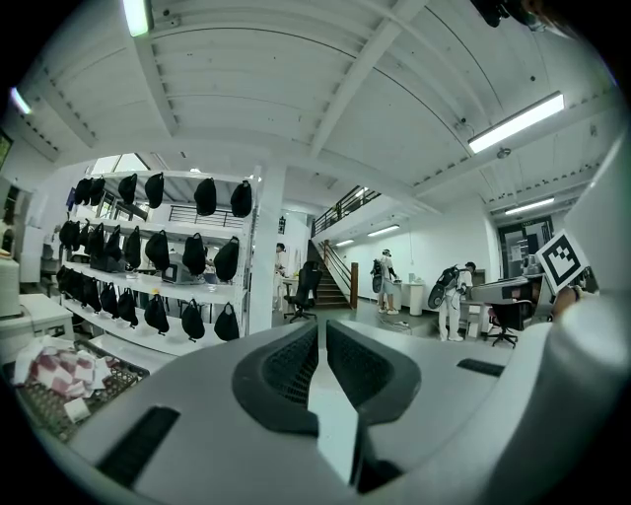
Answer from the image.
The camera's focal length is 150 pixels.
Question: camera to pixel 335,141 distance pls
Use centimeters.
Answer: 166 centimeters.

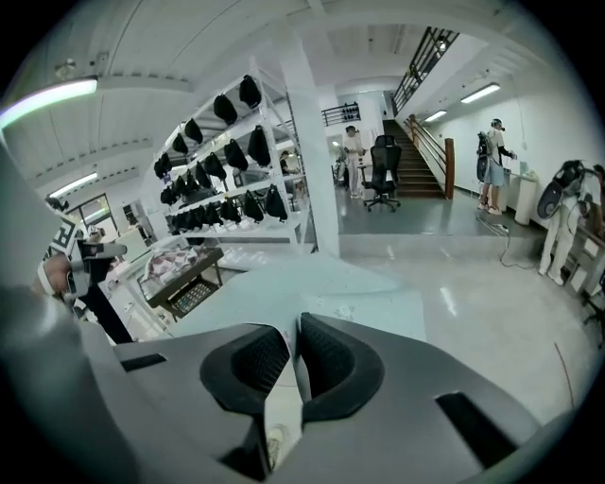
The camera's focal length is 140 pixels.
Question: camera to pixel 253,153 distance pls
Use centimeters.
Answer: 82 centimeters.

